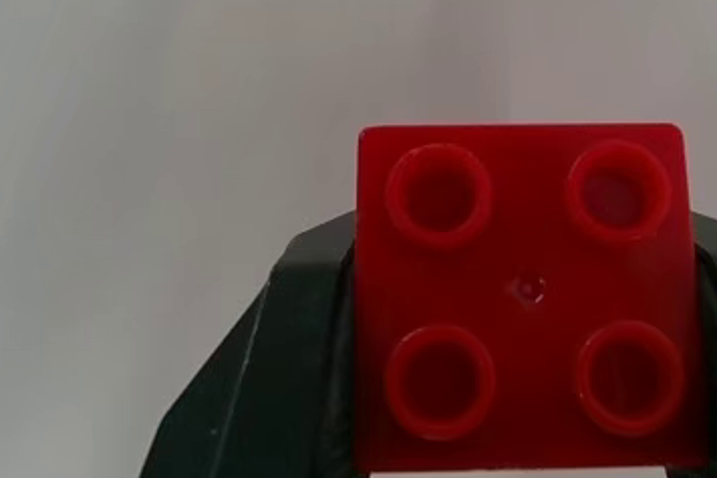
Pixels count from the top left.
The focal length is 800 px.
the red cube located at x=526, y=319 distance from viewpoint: 7.3 cm
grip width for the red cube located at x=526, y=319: 3.1 cm
